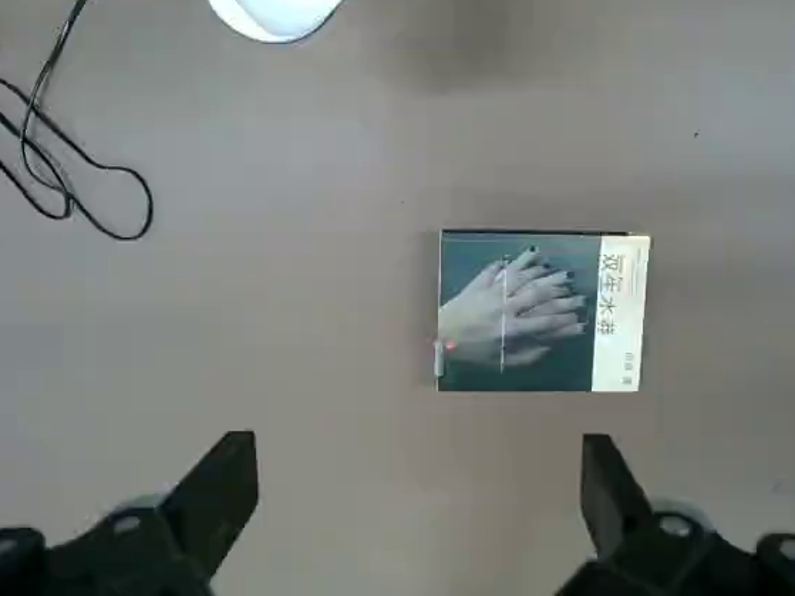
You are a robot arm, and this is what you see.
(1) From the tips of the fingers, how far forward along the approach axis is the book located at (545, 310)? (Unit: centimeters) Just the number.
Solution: 40.2
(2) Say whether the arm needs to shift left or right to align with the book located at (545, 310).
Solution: right
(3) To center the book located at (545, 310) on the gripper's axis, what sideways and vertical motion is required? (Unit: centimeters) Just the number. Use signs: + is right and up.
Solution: (9.6, -4.9)
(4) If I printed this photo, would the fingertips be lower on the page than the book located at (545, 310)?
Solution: yes
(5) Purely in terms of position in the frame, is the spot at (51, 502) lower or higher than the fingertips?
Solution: lower
